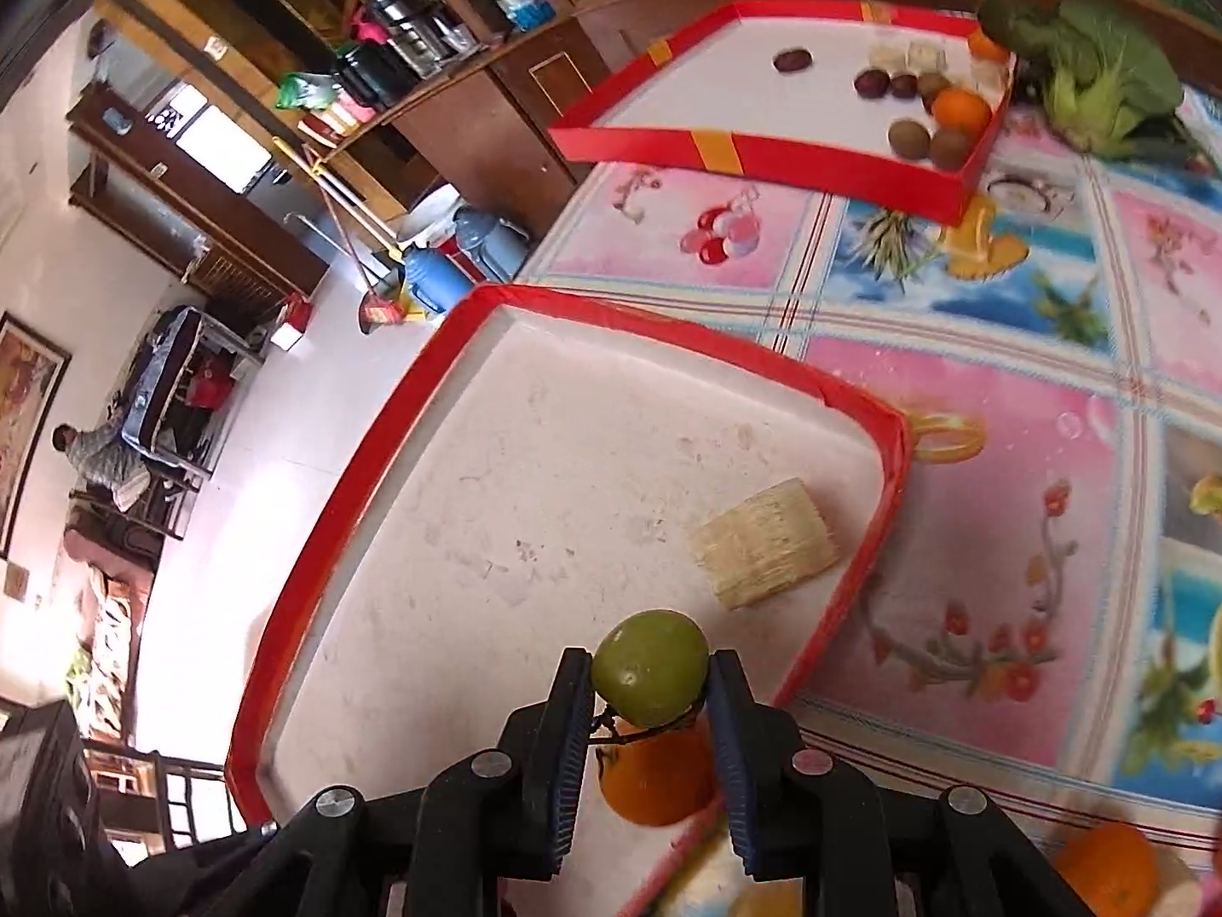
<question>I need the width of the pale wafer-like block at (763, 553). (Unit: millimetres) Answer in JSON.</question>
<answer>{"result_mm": 36}</answer>
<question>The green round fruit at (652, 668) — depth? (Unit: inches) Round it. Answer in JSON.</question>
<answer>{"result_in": 5}</answer>
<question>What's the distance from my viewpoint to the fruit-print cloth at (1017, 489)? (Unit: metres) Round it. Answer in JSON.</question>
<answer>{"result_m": 0.14}</answer>
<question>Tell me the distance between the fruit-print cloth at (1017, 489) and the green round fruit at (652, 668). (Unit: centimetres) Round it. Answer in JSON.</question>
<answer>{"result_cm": 13}</answer>
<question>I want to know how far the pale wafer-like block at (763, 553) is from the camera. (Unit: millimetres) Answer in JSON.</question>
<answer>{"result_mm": 144}</answer>
